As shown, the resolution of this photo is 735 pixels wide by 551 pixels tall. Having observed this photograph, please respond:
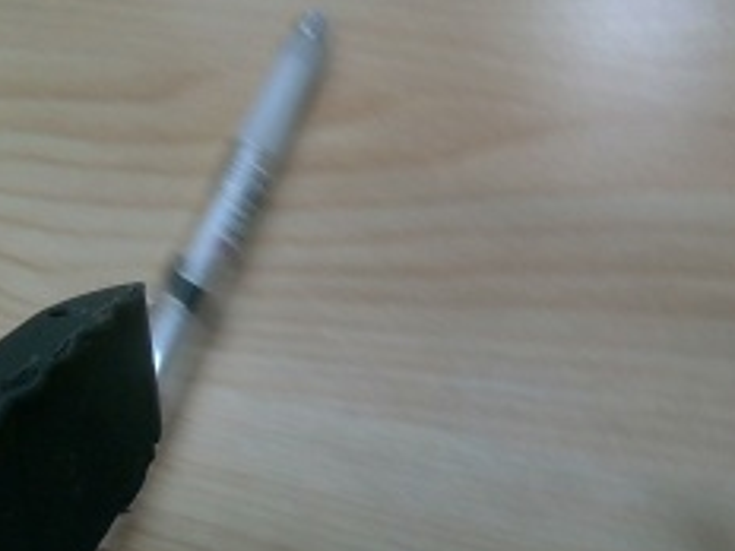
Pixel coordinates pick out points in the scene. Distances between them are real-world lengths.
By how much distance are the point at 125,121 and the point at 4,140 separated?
31mm

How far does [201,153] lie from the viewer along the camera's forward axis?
172 mm

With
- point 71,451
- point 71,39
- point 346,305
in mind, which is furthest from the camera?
point 71,39

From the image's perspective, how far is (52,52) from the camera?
201 mm

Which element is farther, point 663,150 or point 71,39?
point 71,39

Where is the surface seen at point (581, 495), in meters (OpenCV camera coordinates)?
(0.037, 0.038, 0.117)

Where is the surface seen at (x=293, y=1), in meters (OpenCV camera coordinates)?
(-0.021, -0.079, 0.201)

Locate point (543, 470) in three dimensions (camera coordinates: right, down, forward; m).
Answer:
(0.031, 0.035, 0.120)

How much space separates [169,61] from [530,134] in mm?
101

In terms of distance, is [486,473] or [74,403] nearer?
[74,403]

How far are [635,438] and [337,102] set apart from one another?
0.107 metres

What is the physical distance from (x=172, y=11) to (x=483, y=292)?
0.131m

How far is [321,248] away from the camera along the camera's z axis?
0.152m

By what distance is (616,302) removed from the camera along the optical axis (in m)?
0.135

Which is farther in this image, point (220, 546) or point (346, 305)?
point (346, 305)

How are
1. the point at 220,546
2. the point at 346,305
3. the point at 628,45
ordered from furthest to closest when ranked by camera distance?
the point at 628,45 → the point at 346,305 → the point at 220,546

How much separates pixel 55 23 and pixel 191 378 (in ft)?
0.423

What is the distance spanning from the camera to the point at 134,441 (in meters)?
0.081

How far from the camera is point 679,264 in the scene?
0.451ft

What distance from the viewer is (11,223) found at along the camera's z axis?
0.168m

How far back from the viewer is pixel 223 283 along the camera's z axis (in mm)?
147

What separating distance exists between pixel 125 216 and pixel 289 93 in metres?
0.048

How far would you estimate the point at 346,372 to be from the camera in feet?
0.446
